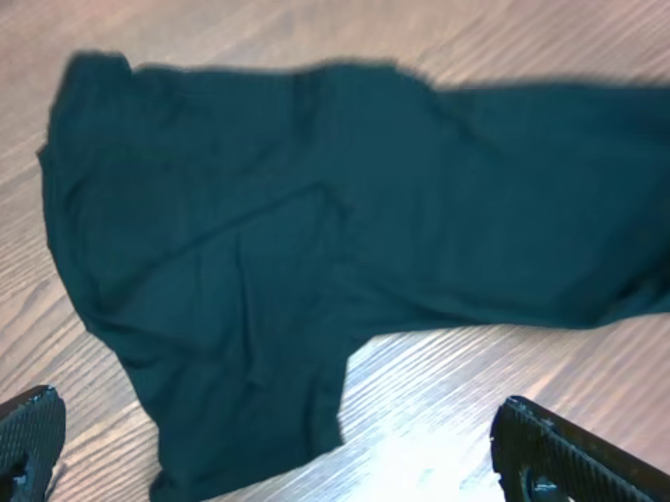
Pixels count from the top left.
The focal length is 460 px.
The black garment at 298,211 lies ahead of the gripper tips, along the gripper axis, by 10.0 inches.
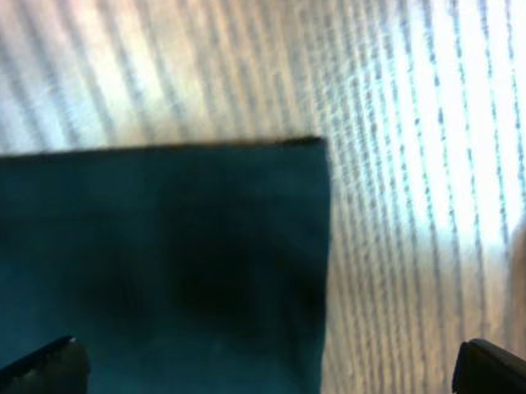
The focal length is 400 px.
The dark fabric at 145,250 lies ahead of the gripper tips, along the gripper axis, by 1.5 inches.
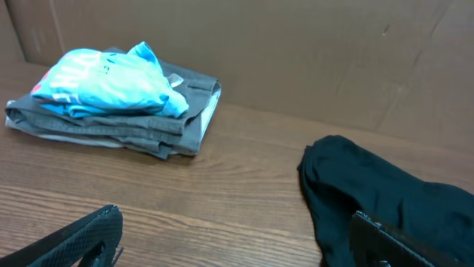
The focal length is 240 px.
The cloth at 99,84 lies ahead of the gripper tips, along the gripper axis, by 10.1 inches.
